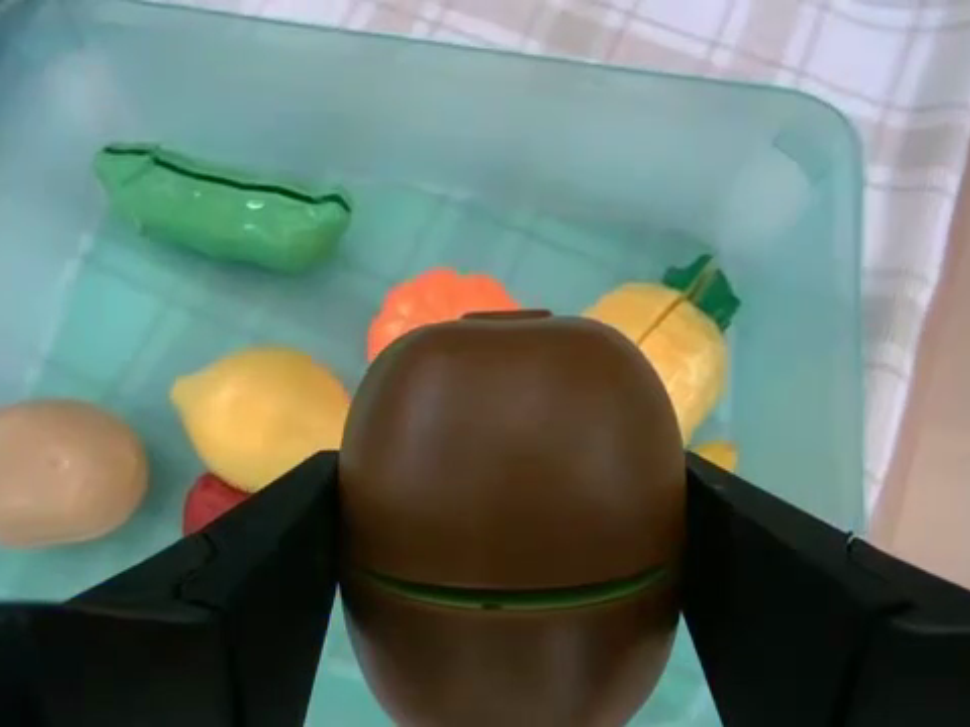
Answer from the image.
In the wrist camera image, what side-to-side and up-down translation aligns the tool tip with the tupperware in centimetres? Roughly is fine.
For a straight-on approach to the tupperware, shift the end effector 3 cm to the right and 4 cm up.

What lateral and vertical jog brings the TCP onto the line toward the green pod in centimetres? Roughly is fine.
To aim the arm at the green pod, jog it 7 cm to the left and 3 cm up.

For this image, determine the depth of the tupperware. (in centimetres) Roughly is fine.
The depth of the tupperware is 23 cm.

